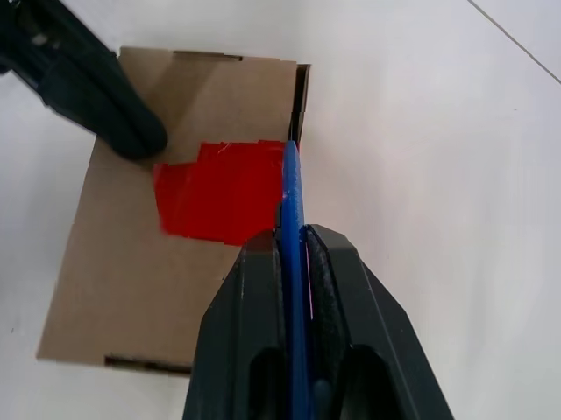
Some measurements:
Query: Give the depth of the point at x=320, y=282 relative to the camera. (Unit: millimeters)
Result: Maybe 70 millimeters.
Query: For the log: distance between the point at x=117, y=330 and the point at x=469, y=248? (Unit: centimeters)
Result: Looks like 18.7 centimeters.
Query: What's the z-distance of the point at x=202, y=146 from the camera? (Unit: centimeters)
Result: It's roughly 14.8 centimeters from the lens.
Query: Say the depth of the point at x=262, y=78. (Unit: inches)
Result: Roughly 6.3 inches.
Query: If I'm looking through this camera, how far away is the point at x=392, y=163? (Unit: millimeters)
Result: It's about 214 millimeters away.
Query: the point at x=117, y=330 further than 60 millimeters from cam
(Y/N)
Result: Y.
